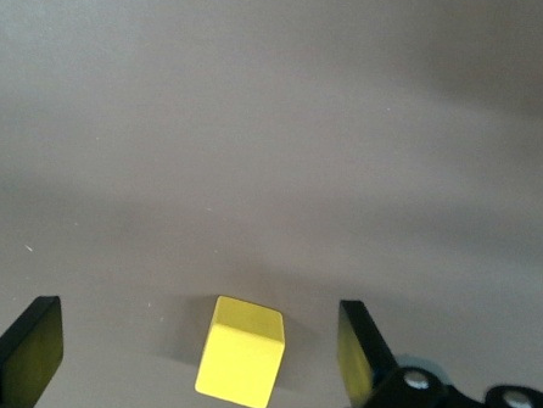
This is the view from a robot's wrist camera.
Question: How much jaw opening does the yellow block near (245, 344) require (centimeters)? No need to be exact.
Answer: 5

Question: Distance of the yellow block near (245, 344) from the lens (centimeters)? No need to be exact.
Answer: 30

